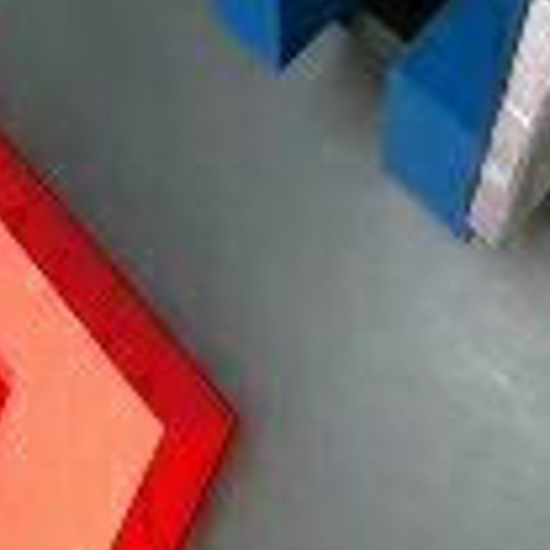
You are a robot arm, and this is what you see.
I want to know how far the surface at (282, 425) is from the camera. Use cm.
32.3 centimetres or so.
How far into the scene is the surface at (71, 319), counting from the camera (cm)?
Close to 30.6 centimetres.
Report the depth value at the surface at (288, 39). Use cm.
It's about 24.5 centimetres away.
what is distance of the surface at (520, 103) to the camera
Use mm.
118 millimetres, roughly.
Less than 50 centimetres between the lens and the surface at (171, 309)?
yep
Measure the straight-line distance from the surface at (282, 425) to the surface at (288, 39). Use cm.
It comes to 12.4 centimetres.
